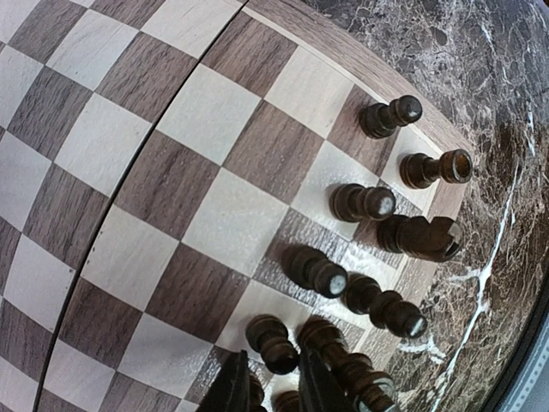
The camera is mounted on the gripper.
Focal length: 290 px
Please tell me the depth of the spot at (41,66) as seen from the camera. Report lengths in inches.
3.4in
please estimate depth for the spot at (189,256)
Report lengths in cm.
10.2cm
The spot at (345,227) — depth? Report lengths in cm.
11.6cm
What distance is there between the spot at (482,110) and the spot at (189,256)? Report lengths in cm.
22.0cm
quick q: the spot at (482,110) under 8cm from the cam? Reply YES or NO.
NO
